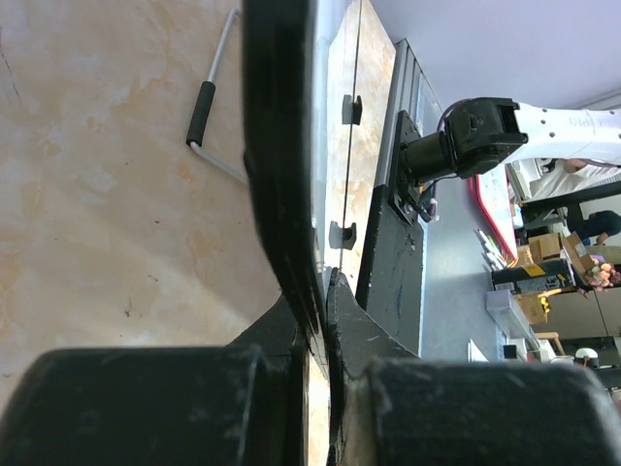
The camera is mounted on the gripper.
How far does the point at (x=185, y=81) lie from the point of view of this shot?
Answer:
about 10.3 inches
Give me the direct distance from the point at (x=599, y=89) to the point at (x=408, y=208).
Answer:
about 21.2 inches
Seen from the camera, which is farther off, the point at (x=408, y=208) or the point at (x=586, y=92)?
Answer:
the point at (x=586, y=92)
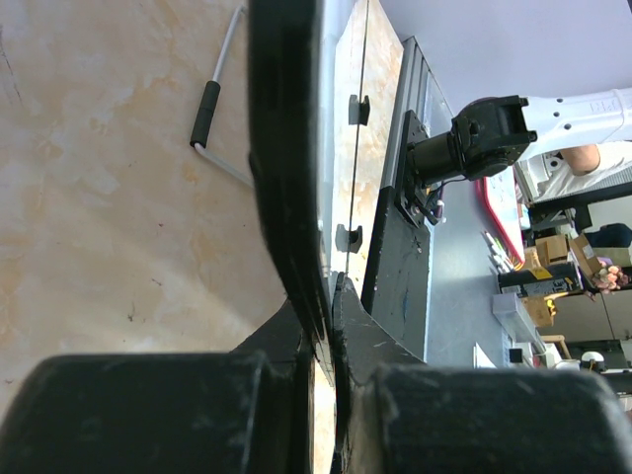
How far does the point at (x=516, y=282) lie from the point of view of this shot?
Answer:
about 29.8 inches
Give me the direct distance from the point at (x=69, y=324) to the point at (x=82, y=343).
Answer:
about 0.4 inches
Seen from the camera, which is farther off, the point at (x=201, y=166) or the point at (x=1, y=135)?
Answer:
the point at (x=201, y=166)
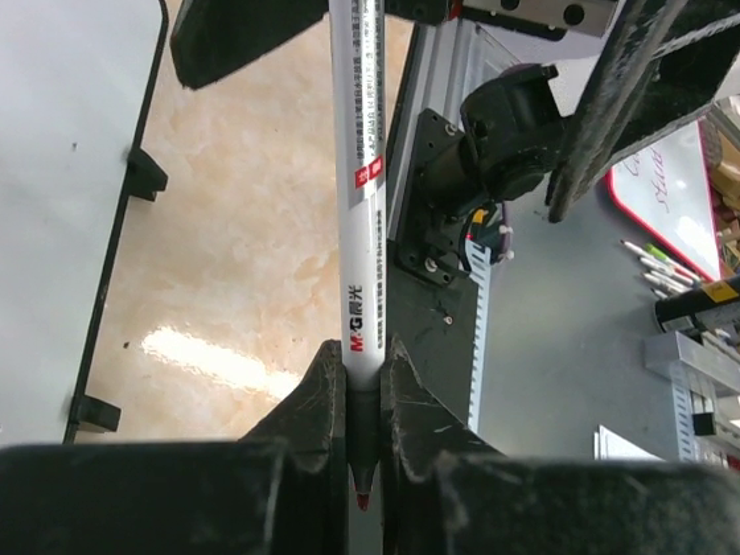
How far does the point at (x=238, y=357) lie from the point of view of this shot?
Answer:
about 13.7 inches
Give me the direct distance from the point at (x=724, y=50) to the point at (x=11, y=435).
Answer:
about 11.8 inches
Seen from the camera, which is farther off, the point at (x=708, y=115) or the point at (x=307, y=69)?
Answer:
the point at (x=708, y=115)
